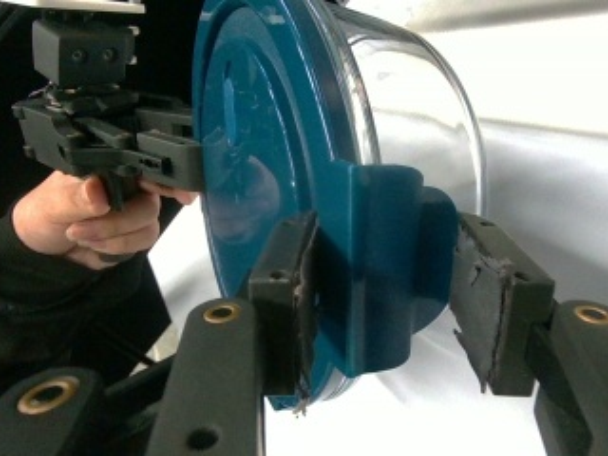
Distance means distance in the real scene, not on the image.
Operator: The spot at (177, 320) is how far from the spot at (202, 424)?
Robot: roughly 38.6 cm
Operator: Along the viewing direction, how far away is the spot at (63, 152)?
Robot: roughly 22.1 cm
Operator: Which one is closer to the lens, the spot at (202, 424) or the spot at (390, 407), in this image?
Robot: the spot at (202, 424)
